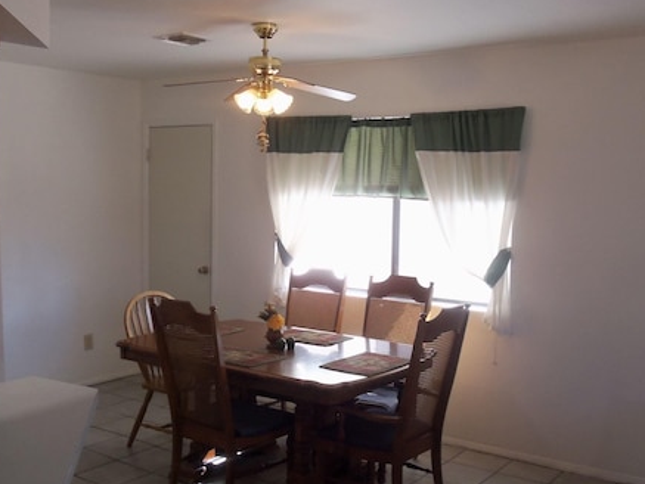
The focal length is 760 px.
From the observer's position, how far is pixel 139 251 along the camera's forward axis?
20.2 ft

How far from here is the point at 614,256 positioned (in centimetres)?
404

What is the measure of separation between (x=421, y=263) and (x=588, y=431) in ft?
4.65

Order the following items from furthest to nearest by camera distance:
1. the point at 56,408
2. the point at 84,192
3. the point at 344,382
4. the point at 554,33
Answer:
the point at 84,192 > the point at 554,33 > the point at 344,382 > the point at 56,408

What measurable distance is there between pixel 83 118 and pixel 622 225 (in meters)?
3.84

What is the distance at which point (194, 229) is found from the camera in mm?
5847

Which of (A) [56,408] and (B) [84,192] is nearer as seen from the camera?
(A) [56,408]

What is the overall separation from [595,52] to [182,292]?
137 inches

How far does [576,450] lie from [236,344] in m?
1.99

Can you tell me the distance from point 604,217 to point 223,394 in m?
2.23

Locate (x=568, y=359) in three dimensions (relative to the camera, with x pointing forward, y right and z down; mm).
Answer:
(4182, 1371, 654)

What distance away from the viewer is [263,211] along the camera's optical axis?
5.48 metres

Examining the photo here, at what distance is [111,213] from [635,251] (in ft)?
12.6

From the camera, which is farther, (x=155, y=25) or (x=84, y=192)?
(x=84, y=192)

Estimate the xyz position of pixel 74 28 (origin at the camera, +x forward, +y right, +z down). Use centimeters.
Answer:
(405, -131, -113)

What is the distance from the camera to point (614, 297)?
404cm

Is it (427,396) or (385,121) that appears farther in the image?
(385,121)

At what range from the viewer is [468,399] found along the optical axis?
14.9 ft

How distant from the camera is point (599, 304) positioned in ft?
13.4

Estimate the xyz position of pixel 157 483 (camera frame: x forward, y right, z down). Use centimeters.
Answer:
(388, -86, 126)

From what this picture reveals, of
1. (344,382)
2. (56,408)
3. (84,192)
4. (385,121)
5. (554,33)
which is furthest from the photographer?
(84,192)

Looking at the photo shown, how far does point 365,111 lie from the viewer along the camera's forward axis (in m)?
4.91

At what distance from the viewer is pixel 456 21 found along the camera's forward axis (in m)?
3.75
